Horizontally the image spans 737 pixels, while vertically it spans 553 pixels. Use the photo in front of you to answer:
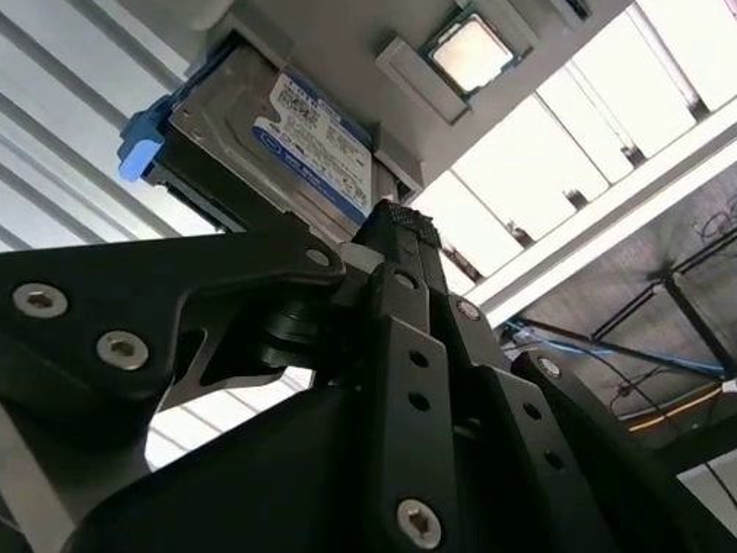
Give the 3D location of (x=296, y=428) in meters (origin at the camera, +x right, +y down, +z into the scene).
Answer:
(-0.009, 0.020, 0.077)

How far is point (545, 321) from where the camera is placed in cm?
143.0

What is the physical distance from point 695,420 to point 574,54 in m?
1.582

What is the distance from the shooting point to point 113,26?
301 millimetres

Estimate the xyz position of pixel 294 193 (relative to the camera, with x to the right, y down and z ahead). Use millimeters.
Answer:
(-25, -28, 198)

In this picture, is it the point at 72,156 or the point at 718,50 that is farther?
the point at 72,156

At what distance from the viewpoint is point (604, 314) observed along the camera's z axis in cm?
141.7

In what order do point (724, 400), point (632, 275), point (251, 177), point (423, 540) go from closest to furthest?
point (423, 540) → point (251, 177) → point (632, 275) → point (724, 400)

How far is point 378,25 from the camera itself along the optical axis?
29.1 centimetres

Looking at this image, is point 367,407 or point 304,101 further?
point 304,101

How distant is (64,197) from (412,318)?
320 millimetres

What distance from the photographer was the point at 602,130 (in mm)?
330

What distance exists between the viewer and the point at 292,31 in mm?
292

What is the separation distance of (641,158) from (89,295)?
33.9 cm

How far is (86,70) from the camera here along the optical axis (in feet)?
1.029

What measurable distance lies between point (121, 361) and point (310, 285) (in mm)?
41

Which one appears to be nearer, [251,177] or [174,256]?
[174,256]

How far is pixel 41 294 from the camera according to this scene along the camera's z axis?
7.4 centimetres

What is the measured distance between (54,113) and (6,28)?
0.156 feet

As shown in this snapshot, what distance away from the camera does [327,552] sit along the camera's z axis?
0.205 ft

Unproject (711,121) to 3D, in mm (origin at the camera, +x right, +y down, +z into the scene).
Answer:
(193, -87, 325)

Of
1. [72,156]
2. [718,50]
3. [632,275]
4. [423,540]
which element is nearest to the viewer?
[423,540]

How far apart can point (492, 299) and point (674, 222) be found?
3.517 feet
